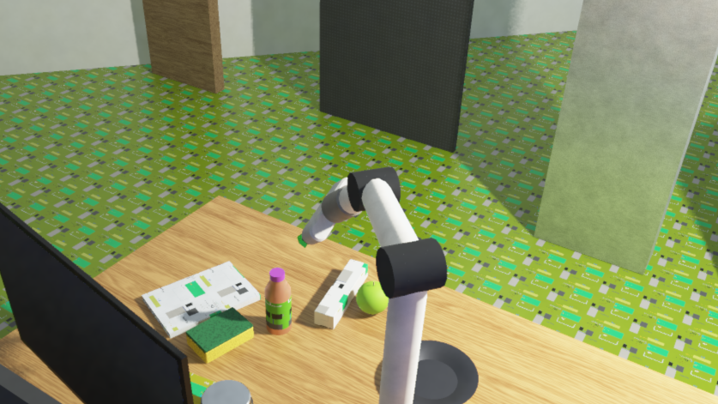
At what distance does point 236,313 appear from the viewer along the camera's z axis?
57.25 inches

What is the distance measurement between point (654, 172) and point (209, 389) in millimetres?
1947

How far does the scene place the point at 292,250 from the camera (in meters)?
1.701

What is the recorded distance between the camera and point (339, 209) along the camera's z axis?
108.5cm

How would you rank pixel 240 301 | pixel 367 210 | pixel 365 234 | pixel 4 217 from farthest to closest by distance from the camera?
pixel 365 234
pixel 240 301
pixel 4 217
pixel 367 210

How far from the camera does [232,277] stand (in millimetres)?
1587

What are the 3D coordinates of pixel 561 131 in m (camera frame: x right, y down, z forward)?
(0.771, -0.268, 2.656)

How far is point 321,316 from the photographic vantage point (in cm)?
146.7

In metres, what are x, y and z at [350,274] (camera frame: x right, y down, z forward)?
(-0.019, 0.162, 1.574)

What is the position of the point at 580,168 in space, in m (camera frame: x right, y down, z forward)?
(0.851, -0.129, 2.684)

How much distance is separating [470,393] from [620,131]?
1.551 meters

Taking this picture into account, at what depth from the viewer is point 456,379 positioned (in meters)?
1.363

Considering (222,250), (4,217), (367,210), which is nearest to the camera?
(367,210)

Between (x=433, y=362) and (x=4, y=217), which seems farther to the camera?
(x=433, y=362)

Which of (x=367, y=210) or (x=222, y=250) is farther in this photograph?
(x=222, y=250)

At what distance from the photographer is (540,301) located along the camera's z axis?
2.600 m

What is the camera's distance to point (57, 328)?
1058 mm

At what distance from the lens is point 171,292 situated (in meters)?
1.538

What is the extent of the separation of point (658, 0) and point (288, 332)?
1.662 metres

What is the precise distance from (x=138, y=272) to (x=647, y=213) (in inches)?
74.27

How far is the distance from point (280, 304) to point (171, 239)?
447 mm

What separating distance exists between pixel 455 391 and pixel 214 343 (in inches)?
18.83
